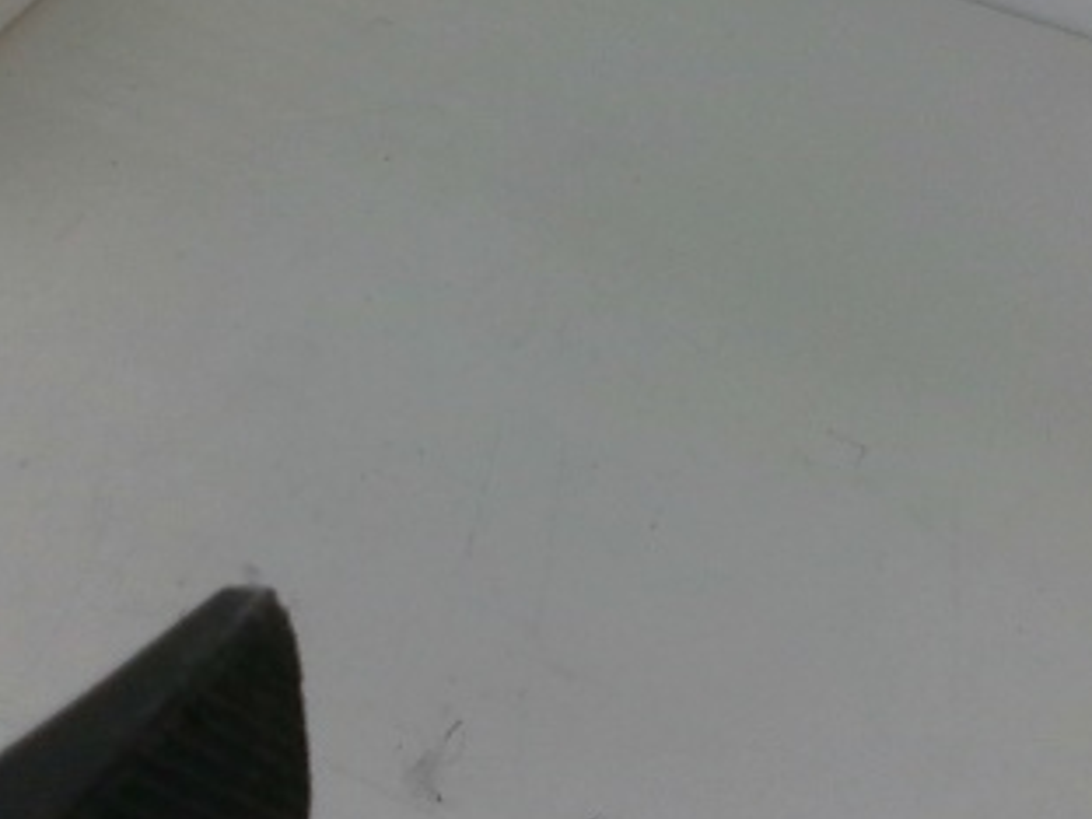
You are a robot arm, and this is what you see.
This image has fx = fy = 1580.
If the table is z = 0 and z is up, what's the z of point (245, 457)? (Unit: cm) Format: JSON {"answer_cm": 0.0}
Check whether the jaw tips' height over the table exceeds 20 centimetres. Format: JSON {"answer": true}
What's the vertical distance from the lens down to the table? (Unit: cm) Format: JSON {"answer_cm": 44.6}
